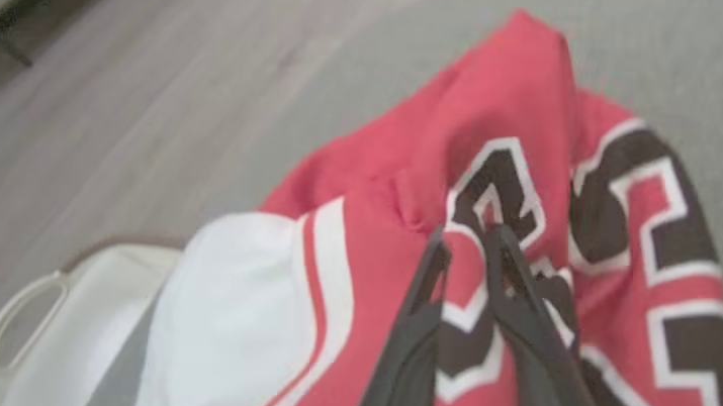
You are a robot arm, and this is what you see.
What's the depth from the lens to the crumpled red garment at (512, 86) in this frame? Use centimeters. 11 centimeters or so.
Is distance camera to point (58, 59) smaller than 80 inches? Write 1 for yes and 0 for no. 1
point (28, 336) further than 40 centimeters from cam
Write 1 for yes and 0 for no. 1
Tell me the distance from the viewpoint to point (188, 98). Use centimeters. Roughly 107 centimeters.
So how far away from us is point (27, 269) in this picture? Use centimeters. Roughly 94 centimeters from the viewpoint.
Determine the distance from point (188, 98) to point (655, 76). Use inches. They're about 40 inches apart.
